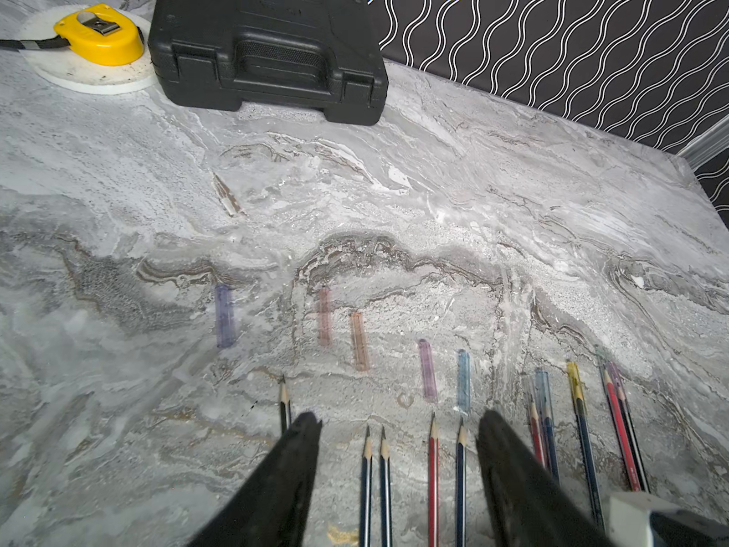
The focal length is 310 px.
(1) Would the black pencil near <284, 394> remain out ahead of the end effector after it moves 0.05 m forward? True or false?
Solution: true
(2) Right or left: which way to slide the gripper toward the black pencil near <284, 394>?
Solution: left
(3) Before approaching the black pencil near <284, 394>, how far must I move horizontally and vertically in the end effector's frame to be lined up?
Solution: left by 0.085 m and down by 0.095 m
